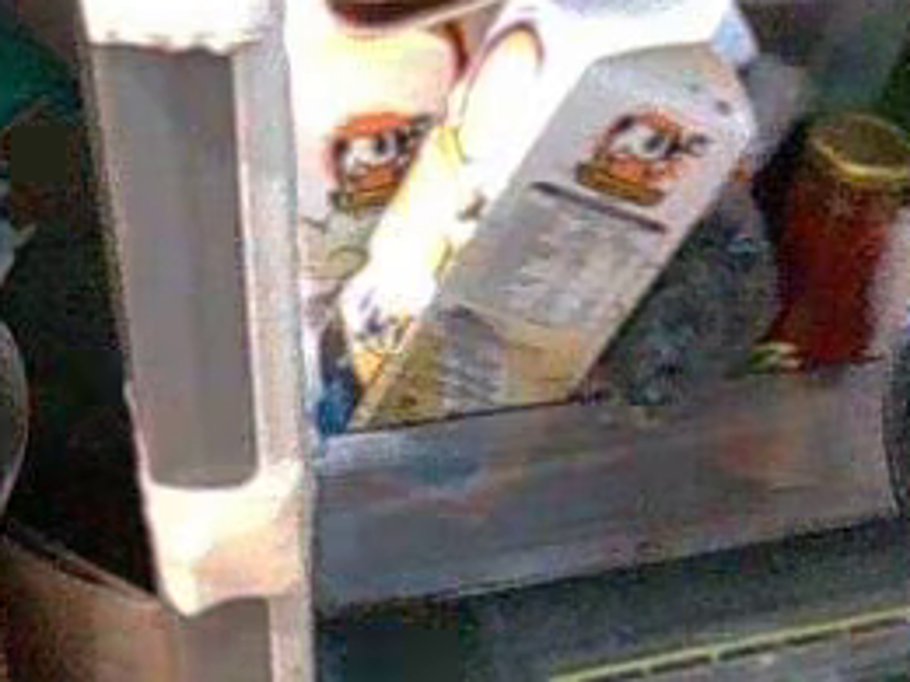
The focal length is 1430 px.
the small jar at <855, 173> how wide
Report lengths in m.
Roughly 0.04 metres
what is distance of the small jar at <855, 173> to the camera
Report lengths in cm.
Roughly 49 centimetres
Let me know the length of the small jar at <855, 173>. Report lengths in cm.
Roughly 10 centimetres
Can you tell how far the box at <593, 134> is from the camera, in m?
Roughly 0.45 metres
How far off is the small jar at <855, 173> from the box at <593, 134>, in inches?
Roughly 4 inches
